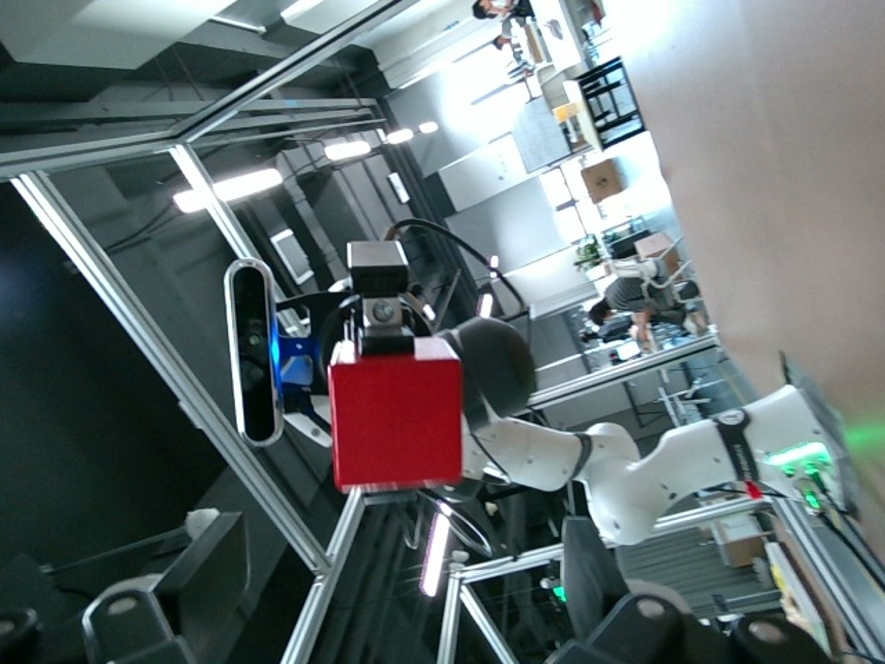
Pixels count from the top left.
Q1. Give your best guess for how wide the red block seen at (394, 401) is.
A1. 1.9in

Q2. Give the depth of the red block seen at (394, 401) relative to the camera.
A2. 7.8in

